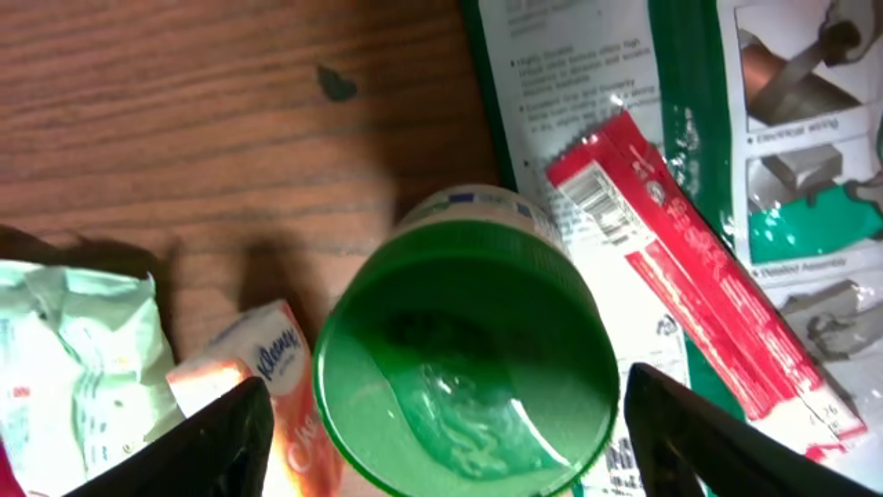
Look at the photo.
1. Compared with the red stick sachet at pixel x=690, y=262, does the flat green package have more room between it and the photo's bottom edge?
Yes
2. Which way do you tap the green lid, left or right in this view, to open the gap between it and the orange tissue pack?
Right
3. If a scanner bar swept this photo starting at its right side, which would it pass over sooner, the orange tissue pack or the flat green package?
The flat green package
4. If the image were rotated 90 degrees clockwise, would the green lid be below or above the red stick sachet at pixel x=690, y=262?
Above
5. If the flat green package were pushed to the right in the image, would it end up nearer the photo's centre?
No
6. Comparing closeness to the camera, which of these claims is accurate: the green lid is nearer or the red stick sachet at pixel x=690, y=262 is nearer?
The green lid is nearer
